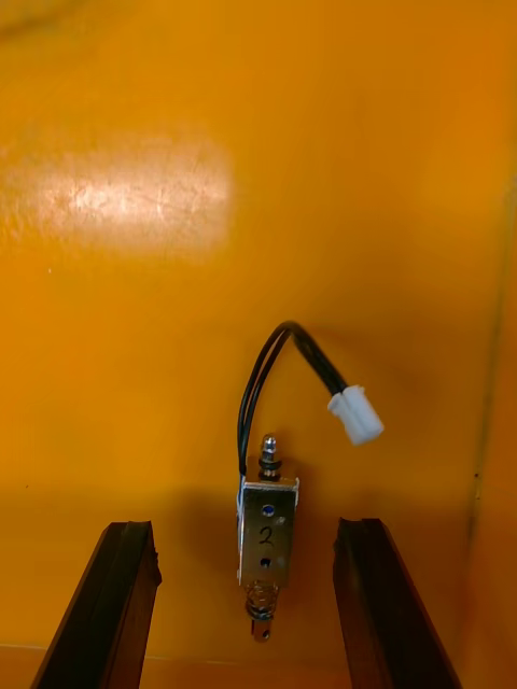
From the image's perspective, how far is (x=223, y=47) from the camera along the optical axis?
102mm

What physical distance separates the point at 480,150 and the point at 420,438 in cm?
7.6

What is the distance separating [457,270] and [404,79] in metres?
0.049

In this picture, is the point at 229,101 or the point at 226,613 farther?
the point at 226,613

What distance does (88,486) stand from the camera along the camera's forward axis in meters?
0.123

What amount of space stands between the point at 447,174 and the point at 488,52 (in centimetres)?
2.9

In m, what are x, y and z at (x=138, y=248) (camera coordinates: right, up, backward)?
(-0.029, 0.023, -0.111)

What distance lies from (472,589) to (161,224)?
135 mm

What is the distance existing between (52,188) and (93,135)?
0.057ft

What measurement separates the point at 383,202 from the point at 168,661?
150mm

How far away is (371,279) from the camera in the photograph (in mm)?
109

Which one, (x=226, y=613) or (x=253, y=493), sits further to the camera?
(x=226, y=613)

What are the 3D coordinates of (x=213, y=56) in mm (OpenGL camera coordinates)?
(-8, 68, -103)

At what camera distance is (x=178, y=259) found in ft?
0.364

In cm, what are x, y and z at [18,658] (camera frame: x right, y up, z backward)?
(-7.2, -10.1, -13.1)

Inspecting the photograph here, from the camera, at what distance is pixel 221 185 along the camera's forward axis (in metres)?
0.107

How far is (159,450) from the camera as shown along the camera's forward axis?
4.72 inches

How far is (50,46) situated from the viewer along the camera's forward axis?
0.342 ft

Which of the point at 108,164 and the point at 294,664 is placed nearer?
the point at 108,164

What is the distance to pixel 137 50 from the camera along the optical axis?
0.103 meters

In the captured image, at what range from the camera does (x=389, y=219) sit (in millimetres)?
107
